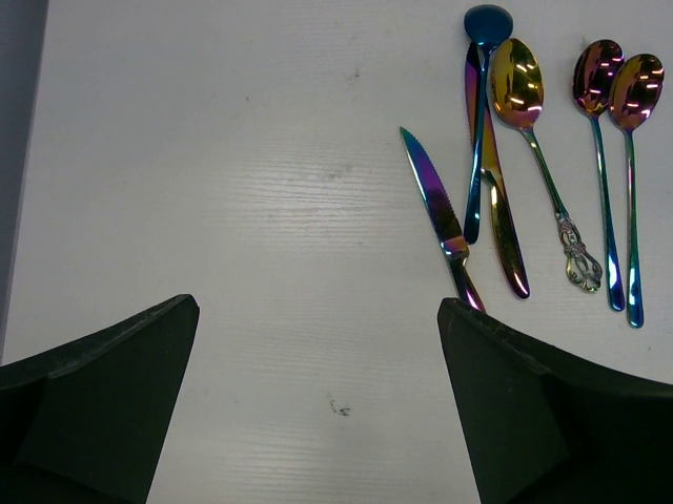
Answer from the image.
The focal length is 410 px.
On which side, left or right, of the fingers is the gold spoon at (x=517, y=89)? right
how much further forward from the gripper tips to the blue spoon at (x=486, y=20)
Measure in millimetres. 282
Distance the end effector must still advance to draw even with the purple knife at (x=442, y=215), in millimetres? 150
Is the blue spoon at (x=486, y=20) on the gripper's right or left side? right
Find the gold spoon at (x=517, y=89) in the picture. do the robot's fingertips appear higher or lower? Lower.
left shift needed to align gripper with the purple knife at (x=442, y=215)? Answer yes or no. No.
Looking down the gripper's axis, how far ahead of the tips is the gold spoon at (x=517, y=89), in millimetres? 215
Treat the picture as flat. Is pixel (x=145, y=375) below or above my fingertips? Below.
